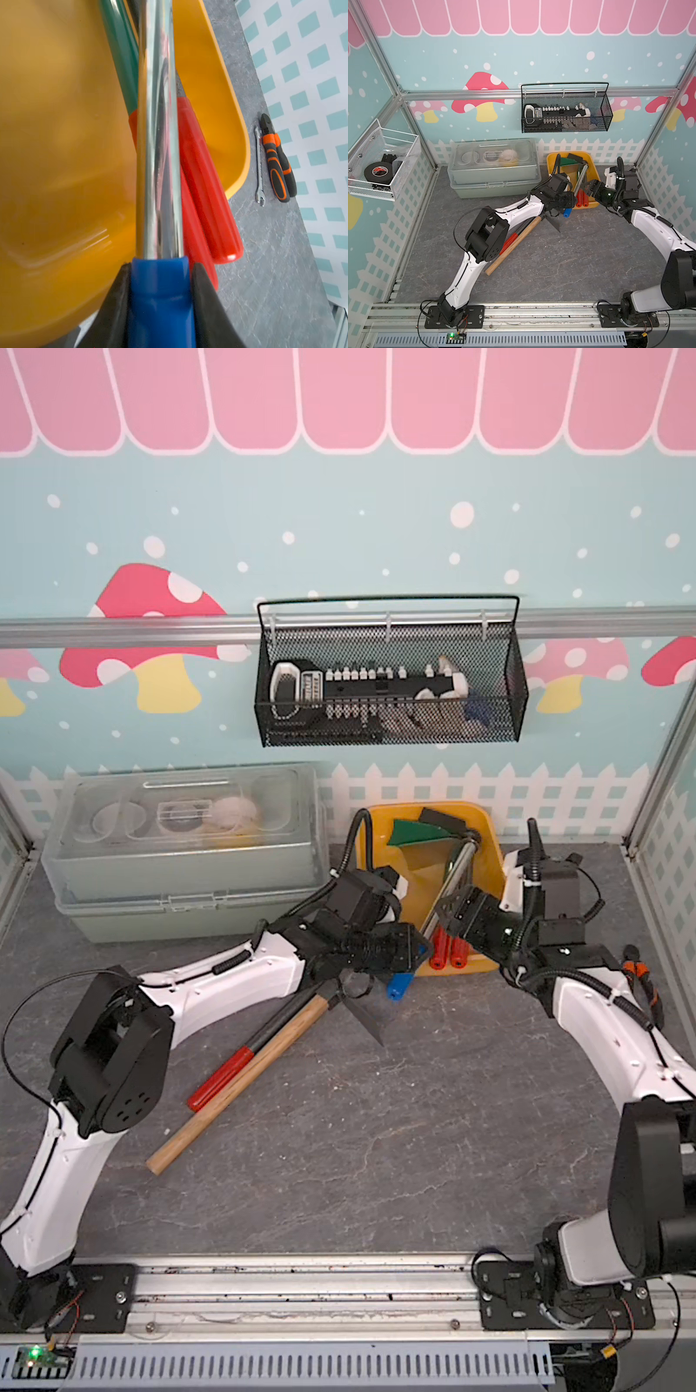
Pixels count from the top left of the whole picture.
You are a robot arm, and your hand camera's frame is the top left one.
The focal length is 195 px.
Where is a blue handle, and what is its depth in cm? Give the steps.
Pixel: (160, 301)
Endpoints: (130, 302), (192, 302)
Apparent size = 192 − 130 = 62 px
Physical size ≈ 2.5 cm
Distance = focal length × physical size ÷ apparent size = 195 × 2.5 ÷ 62 = 7.9 cm
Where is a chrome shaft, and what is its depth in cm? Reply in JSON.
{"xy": [159, 120], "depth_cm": 9.6}
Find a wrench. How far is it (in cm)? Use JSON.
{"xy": [259, 165], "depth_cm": 34.9}
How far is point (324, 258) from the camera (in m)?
0.46
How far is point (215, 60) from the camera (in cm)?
20.7
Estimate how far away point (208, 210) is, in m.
0.13
